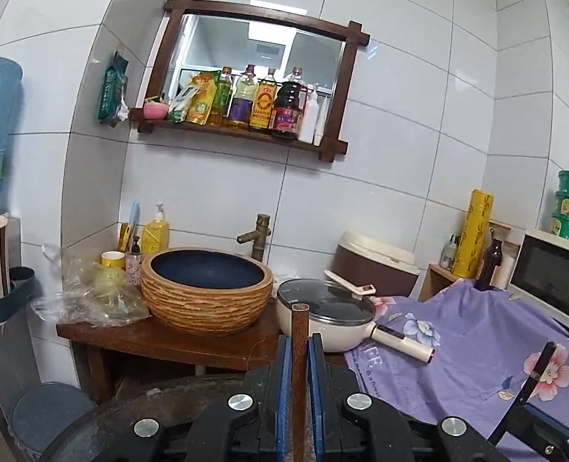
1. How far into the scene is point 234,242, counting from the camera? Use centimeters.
111.7 cm
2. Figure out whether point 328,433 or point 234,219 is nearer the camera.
point 328,433
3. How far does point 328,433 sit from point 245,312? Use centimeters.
71.6 cm
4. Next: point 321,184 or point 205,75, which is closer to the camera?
point 205,75
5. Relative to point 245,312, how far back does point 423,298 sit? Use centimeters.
47.7 cm
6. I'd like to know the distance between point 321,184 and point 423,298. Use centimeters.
67.9 cm
